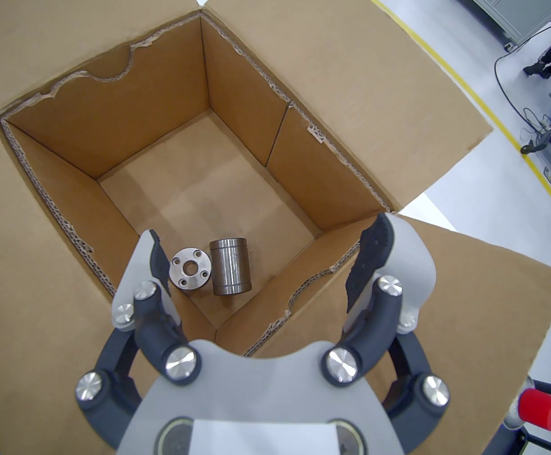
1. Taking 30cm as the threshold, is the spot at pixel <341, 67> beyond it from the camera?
No
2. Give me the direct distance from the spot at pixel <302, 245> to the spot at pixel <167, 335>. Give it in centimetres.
Roughly 28.6cm
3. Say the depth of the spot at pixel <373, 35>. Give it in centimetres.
Roughly 18.7cm
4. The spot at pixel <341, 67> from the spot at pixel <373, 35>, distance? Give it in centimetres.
Roughly 4.4cm
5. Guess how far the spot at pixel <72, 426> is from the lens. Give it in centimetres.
Roughly 12.2cm
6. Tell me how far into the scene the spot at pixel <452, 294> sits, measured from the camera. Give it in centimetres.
Roughly 13.4cm
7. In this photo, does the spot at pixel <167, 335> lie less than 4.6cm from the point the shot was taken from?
No
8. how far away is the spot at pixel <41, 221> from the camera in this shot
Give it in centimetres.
Roughly 14.4cm
